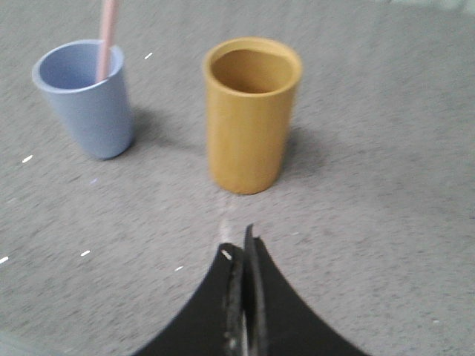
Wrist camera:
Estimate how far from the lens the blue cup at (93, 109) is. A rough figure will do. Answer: Its depth is about 343 millimetres.
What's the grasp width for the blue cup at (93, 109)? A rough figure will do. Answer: Something like 72 millimetres.
